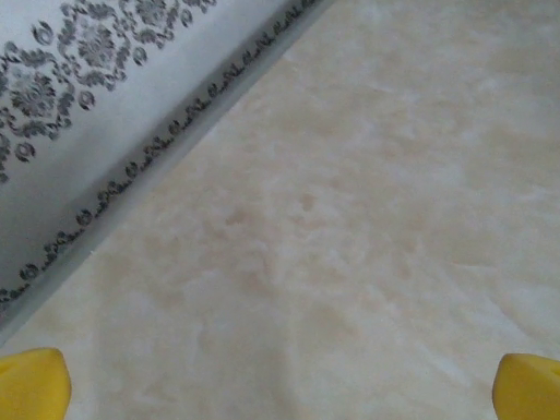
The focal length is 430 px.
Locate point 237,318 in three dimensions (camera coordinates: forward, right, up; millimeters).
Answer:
(240, -24, -61)

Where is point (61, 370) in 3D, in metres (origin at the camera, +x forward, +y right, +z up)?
(0.093, -0.048, -0.035)

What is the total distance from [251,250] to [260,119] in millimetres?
121

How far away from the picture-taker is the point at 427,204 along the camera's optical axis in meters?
0.266

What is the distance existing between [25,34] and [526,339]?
33.9 cm

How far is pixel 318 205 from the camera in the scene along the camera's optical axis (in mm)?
279

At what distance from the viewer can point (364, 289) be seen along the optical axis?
238 mm

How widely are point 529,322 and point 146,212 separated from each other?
242 millimetres

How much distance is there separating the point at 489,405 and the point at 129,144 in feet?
1.061

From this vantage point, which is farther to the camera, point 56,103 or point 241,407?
point 56,103

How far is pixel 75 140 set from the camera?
0.328 metres

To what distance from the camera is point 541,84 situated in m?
0.312

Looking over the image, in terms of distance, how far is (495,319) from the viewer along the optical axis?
0.216 metres

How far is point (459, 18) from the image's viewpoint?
37.8cm

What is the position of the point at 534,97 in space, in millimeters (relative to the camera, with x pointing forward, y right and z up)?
(305, 181, 80)

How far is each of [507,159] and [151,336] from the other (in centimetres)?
24.5

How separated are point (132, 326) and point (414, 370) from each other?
157mm

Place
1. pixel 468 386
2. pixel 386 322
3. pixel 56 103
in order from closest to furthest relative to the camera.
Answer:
pixel 468 386
pixel 386 322
pixel 56 103

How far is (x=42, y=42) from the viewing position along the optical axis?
0.924 feet

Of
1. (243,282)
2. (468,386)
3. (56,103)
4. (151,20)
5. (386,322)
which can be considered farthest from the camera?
(151,20)

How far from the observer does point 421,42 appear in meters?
0.366

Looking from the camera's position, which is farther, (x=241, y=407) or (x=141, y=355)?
(x=141, y=355)

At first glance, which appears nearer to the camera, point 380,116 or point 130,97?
point 380,116
